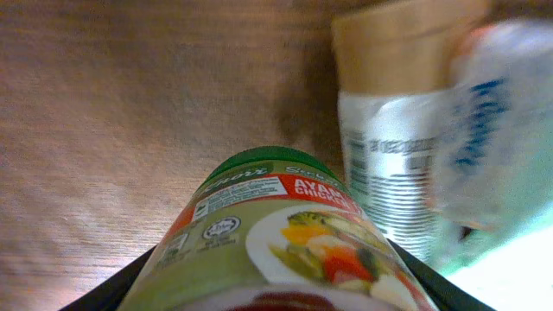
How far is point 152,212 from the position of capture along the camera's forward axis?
0.17 metres

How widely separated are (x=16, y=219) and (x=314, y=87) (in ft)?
0.69

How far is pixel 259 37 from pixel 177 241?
97 millimetres

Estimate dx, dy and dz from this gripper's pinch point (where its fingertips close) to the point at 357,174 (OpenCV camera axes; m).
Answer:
(0.031, -0.027, 0.010)

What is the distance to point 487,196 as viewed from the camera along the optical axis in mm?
80

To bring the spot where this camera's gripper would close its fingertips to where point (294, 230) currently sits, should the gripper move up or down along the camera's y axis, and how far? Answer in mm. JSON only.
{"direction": "up", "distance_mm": 18}

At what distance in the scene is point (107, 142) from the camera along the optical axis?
0.15m

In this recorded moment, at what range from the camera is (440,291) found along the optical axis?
0.207 feet

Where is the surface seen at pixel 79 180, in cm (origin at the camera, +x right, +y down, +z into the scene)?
(-11.9, 1.4, 16.8)

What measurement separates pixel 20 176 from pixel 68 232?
4.6 centimetres

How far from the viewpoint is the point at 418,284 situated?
0.07 metres

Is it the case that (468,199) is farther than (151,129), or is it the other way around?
(151,129)

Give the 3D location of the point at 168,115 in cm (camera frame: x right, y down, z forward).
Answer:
(-5.7, -2.1, 14.5)

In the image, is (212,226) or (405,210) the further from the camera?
(405,210)

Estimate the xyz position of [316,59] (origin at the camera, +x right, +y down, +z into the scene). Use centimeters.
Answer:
(1.8, -4.4, 12.8)

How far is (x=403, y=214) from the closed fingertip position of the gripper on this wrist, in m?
0.05

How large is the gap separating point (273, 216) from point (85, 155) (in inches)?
5.77

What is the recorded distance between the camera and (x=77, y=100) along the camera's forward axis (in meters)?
0.15

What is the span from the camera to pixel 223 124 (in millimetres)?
145

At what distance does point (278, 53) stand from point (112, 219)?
14.7 centimetres

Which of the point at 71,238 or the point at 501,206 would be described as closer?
the point at 501,206

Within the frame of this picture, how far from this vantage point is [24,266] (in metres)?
0.20

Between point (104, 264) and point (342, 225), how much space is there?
20.1 cm

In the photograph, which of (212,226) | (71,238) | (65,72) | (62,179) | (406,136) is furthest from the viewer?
(71,238)

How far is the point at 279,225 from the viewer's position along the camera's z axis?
0.06 meters

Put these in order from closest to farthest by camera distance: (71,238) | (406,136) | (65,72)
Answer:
(406,136)
(65,72)
(71,238)

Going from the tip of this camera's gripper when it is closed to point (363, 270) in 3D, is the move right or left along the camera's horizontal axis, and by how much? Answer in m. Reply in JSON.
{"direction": "right", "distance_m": 0.018}
